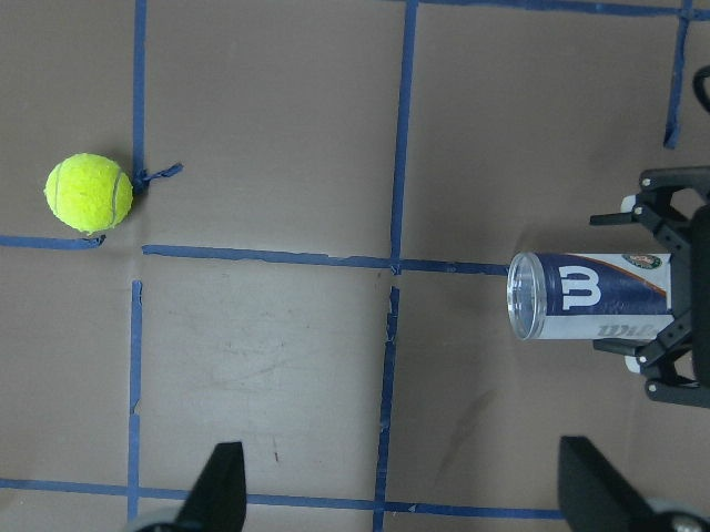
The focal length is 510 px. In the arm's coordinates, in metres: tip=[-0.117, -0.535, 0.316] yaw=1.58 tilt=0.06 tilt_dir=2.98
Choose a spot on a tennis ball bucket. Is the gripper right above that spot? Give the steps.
Tennis ball bucket: pixel (566, 296)
Where the gripper would land: (371, 309)
Error right in the picture ≈ 0.150 m
Error up in the picture ≈ 0.019 m
Picture right, in the arm's axes = (cos(yaw), sin(yaw)) = (cos(1.58), sin(1.58)) = (-0.009, 1.000)
Picture up, in the arm's axes = (-sin(yaw), cos(yaw)) = (-1.000, -0.009)
Move = error right * picture right + error up * picture up = 0.150 * (-0.009, 1.000) + 0.019 * (-1.000, -0.009) = (-0.020, 0.150) m
Goal = tip + move = (-0.117, -0.535) + (-0.020, 0.150) = (-0.137, -0.385) m
Length of the move = sqrt((-0.020)^2 + 0.150^2) = 0.151 m
Lined up (within 0.02 m)? 0.151 >= 0.02, so no
